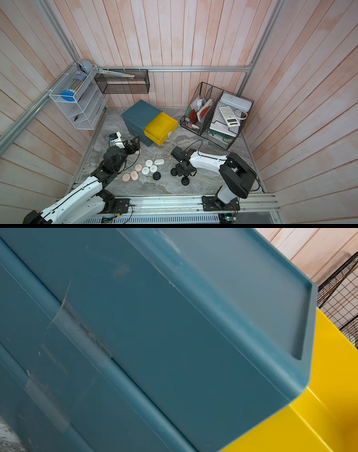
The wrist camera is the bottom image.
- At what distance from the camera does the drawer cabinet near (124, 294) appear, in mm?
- 152 millimetres.
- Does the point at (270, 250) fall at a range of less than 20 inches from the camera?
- Yes.
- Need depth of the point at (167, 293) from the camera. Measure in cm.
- 14.2 centimetres.
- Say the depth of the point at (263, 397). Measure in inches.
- 5.5 inches.
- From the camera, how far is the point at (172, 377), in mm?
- 158 millimetres.
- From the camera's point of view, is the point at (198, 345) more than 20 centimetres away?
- No.
